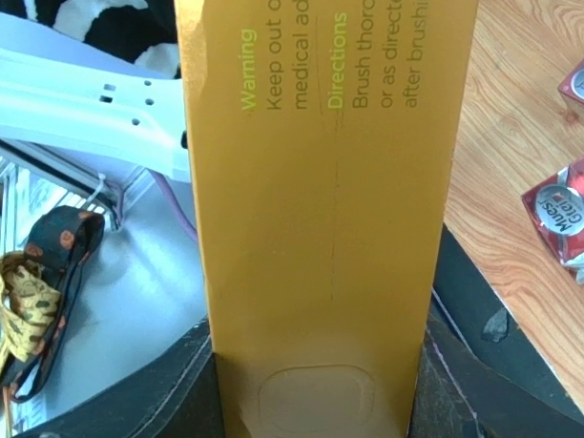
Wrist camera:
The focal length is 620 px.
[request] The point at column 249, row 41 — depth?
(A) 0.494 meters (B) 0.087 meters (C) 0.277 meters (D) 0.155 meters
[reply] B
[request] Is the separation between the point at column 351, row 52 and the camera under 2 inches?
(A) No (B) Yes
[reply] A
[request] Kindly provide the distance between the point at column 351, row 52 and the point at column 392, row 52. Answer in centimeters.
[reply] 0.6 centimeters
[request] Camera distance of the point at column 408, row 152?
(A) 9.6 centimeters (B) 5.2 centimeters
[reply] A
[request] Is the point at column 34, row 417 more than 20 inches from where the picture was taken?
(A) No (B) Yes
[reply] B
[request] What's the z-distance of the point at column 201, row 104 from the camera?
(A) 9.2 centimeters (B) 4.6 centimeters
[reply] A
